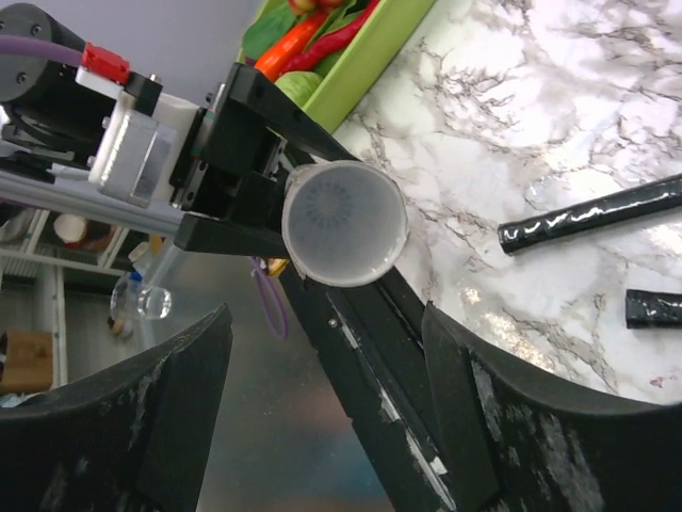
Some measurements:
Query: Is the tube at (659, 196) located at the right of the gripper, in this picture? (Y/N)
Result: Y
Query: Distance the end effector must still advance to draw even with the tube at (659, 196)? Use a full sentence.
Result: Looking down the gripper's axis, the fingertips are behind the tube at (659, 196) by 14.7 cm.
